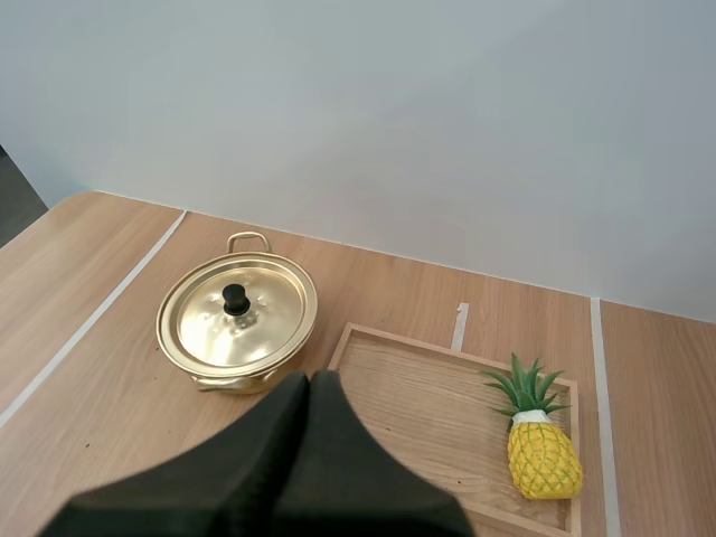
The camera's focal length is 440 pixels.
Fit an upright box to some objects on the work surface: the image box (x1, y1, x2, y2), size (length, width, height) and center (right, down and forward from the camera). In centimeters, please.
gold metal pot: [157, 232, 318, 394], [16.5, 16.2, 9.8], [-12.5, 6.2, 47.8] cm

